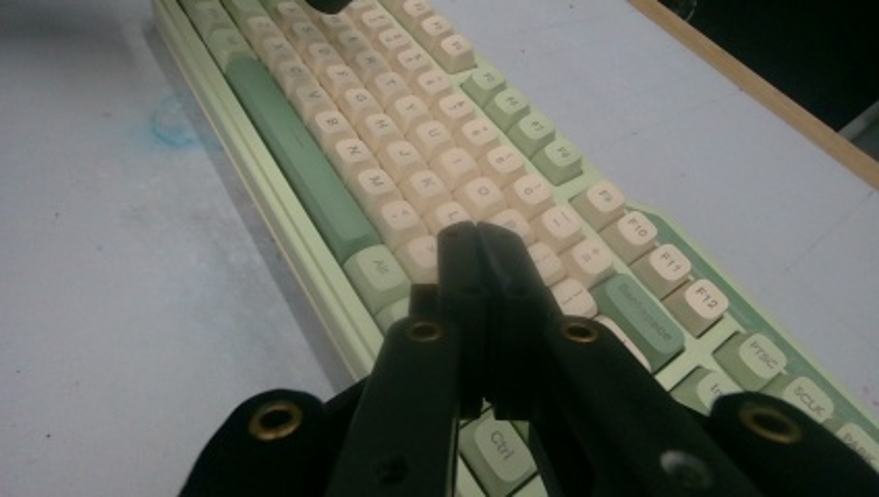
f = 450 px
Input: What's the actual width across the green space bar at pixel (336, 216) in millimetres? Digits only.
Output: 17
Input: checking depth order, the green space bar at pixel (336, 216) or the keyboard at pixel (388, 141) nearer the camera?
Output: green space bar
